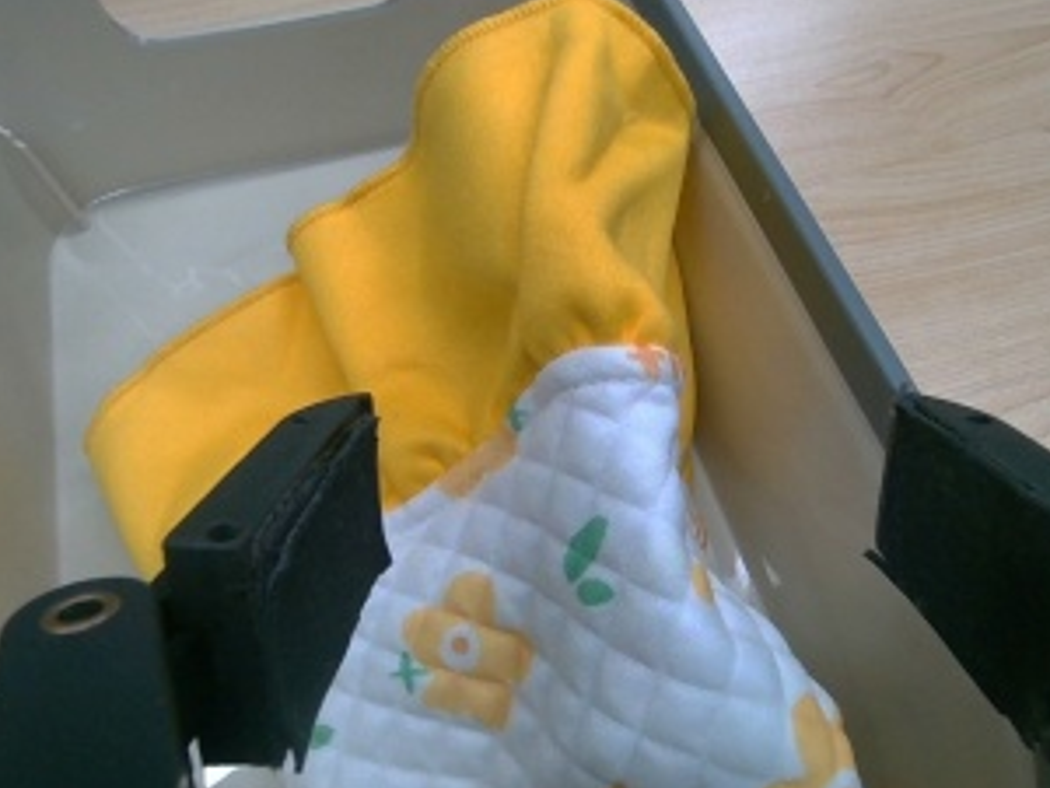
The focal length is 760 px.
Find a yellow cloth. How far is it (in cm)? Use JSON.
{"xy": [488, 260], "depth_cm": 14.9}
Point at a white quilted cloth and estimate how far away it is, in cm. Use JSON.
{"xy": [572, 684], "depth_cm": 13.0}
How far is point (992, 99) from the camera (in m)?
0.306
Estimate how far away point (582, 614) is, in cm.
12.9
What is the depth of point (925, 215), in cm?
27.4
